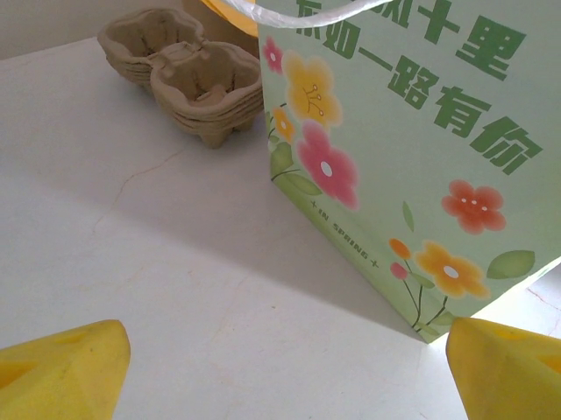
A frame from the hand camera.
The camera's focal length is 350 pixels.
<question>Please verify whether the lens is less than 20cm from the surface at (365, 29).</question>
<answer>Yes</answer>
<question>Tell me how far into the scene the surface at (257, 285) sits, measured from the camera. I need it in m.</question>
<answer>That's 0.292m.</answer>
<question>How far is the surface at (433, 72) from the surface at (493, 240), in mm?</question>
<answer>I get 85mm.</answer>
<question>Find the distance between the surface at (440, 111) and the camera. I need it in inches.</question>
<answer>It's 5.9in away.</answer>
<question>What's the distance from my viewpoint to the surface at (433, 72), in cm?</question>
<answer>It's 14.3cm away.</answer>
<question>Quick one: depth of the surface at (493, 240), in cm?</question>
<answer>Roughly 16.5cm from the viewpoint.</answer>
